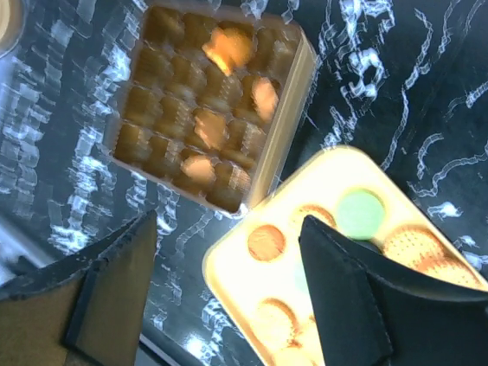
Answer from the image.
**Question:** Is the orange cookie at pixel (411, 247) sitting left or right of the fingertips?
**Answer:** right

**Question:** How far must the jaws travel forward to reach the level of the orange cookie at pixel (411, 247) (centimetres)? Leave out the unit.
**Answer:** 6

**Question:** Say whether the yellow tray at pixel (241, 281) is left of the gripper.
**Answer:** nope

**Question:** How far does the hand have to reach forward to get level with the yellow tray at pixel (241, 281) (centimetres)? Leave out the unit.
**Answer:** 7

